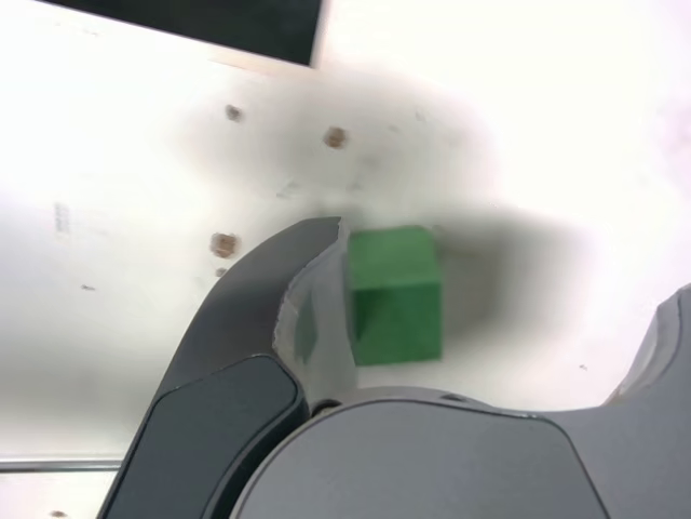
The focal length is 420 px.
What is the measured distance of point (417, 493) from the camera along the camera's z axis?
0.166ft

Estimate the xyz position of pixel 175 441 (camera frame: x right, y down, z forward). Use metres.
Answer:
(-0.025, 0.028, 0.064)

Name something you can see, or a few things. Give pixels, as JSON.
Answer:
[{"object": "green cube", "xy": [396, 295]}]

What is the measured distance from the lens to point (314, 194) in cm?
16.2

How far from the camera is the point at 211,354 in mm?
77

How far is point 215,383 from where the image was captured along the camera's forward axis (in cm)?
7.1

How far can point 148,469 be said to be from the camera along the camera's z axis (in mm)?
61

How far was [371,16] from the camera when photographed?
0.438 ft

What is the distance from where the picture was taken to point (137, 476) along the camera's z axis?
0.06m

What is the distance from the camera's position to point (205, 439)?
0.209ft

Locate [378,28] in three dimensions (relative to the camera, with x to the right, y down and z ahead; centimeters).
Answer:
(1.2, -7.5, 13.6)
